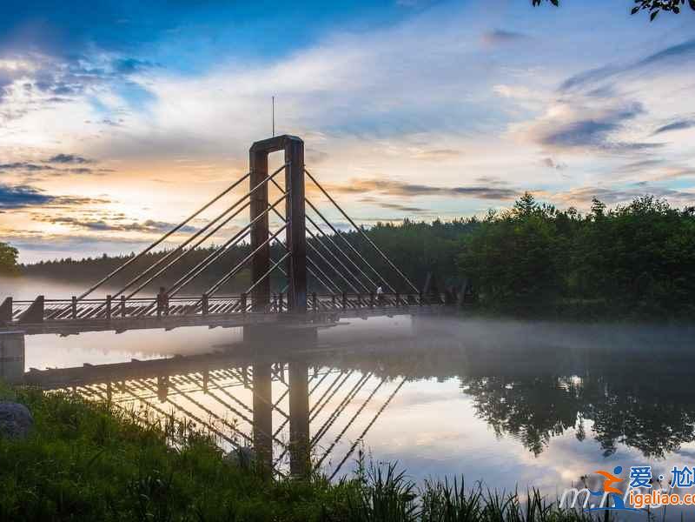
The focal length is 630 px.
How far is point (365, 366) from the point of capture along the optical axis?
2463 centimetres

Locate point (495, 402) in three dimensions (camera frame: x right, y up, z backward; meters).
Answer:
(3.94, -3.76, -16.91)

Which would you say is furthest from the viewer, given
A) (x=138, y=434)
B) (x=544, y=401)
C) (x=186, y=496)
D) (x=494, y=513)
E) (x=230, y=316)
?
(x=230, y=316)

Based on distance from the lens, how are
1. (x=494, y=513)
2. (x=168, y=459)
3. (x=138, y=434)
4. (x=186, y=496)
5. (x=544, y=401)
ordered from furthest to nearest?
(x=544, y=401), (x=138, y=434), (x=168, y=459), (x=186, y=496), (x=494, y=513)

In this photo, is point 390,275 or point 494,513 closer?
point 494,513

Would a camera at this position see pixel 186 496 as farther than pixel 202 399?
No

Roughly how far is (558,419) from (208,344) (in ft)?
75.8

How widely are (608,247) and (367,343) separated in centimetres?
1633

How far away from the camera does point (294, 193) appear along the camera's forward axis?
35198 millimetres

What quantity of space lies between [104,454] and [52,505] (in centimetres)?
217

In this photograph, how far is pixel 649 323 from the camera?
1441 inches

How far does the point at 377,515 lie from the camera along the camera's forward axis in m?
6.25

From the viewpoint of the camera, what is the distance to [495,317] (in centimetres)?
4422

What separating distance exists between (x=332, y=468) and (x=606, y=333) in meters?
30.5

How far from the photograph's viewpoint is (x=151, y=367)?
2421 cm

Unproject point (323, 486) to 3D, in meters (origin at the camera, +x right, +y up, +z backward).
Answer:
(-0.31, -2.87, -8.05)

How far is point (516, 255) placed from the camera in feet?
142

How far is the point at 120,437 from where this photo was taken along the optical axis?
10.3 metres

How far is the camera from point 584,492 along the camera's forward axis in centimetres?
916

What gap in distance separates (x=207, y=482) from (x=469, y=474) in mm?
4478

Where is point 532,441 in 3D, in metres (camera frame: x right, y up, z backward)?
(3.68, -3.58, -12.62)

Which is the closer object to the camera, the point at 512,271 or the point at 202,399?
the point at 202,399

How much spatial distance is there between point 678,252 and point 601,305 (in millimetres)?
5757
